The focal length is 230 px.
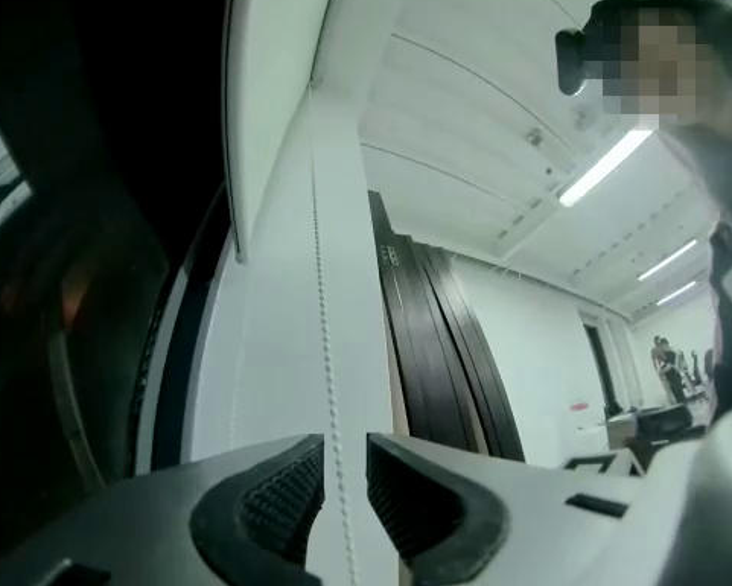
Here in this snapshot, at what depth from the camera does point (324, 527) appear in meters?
0.178

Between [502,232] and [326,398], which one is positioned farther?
[502,232]

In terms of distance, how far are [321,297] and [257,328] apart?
0.101 m

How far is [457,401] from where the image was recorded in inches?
20.21

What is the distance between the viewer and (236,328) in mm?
266

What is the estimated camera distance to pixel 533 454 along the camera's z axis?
151.9cm

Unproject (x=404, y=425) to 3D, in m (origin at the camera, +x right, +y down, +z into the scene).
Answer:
(0.066, 0.215, 0.338)

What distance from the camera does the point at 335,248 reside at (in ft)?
1.295

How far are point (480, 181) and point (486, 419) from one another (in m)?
1.889

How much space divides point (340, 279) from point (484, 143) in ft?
5.958

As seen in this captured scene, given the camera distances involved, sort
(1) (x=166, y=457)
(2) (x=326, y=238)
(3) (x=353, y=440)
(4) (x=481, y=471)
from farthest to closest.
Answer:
(2) (x=326, y=238)
(3) (x=353, y=440)
(1) (x=166, y=457)
(4) (x=481, y=471)

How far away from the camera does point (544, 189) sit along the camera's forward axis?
1791 mm

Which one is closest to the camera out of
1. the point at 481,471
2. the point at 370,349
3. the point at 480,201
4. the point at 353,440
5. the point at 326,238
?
the point at 481,471

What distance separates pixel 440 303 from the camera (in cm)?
66.5

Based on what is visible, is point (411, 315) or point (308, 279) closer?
point (308, 279)

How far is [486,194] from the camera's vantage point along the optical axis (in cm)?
187.2

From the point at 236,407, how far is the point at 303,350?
10.8cm

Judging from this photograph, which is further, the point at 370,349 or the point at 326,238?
the point at 326,238

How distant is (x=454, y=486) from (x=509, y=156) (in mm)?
2181

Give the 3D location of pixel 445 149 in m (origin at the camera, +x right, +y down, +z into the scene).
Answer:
(0.587, -1.052, 1.540)

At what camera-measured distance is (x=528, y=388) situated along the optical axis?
185.8 cm

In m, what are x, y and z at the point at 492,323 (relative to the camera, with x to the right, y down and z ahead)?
(1.218, 0.271, 2.071)

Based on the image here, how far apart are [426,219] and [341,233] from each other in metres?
1.875
